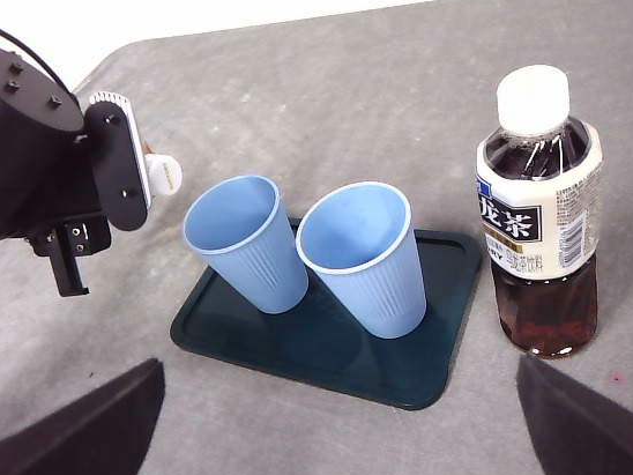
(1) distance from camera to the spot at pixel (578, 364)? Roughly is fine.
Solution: 14 inches
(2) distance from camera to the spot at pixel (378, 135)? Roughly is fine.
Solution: 23 inches
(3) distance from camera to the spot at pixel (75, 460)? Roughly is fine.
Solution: 4 inches
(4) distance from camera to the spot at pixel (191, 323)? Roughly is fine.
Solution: 20 inches
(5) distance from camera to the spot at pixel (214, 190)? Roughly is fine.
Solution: 17 inches
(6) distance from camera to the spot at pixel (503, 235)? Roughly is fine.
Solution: 11 inches
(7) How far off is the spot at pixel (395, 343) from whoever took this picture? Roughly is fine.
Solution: 16 inches
